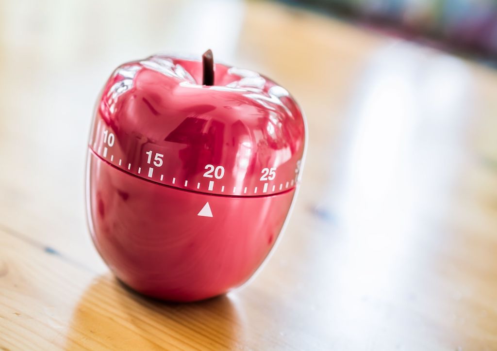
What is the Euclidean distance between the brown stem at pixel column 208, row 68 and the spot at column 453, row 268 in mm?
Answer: 133
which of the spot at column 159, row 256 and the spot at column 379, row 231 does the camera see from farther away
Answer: spot at column 379, row 231
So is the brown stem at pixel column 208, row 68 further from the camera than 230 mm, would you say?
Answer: yes
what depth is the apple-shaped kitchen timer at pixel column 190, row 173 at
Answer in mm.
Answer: 261
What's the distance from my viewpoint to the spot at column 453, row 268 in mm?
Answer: 359
